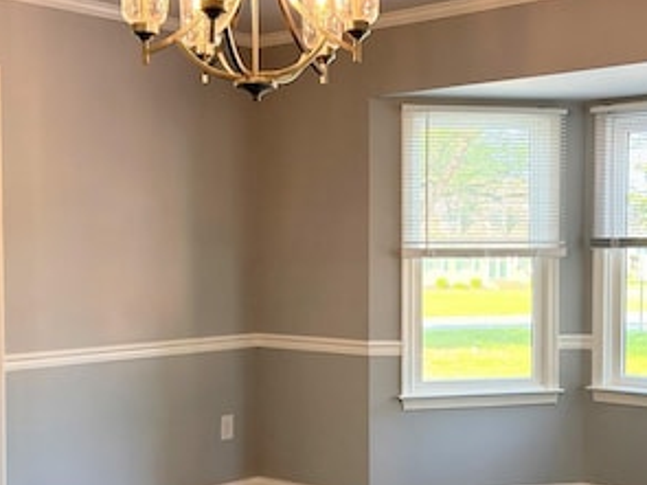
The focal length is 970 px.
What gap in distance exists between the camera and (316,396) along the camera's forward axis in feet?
16.6

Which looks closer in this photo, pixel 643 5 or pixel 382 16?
pixel 643 5

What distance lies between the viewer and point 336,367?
4.98m

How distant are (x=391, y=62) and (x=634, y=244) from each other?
1.51m

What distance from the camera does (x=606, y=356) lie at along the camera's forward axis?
16.1ft

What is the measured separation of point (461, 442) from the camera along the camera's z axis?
16.0 ft

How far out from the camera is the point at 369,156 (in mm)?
4858

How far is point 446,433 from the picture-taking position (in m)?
4.88

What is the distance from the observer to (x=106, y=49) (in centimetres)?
470

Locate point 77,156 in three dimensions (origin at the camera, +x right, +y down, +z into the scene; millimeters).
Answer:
(-1115, -386, 4578)

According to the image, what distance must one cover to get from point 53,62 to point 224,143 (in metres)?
1.01

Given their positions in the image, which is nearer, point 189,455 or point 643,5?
point 643,5

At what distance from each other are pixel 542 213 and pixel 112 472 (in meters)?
2.47

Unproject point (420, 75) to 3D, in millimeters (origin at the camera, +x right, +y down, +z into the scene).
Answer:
(469, -800, 4719)

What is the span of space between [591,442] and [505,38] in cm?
210

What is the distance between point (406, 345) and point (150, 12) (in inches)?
109

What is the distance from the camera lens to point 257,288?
5.30 m

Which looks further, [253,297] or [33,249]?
[253,297]

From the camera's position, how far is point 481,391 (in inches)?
193

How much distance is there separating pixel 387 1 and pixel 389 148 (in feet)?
2.38

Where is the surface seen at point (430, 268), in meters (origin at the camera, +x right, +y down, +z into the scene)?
(0.55, 0.14, 4.96)
